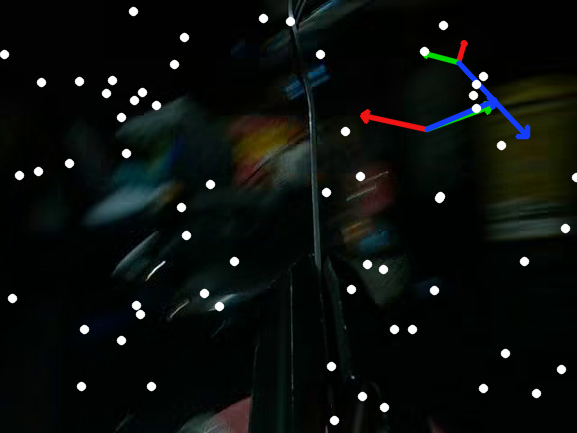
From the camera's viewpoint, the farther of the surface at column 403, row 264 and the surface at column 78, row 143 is the surface at column 78, row 143.
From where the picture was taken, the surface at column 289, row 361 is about 68 mm away.
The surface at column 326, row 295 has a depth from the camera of 85 mm.
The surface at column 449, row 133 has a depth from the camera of 307 mm.
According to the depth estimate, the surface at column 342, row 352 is 70 mm from the camera.
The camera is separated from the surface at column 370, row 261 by 344 mm.
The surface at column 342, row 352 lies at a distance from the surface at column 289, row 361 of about 10 mm.
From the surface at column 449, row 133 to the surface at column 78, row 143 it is 901 mm.
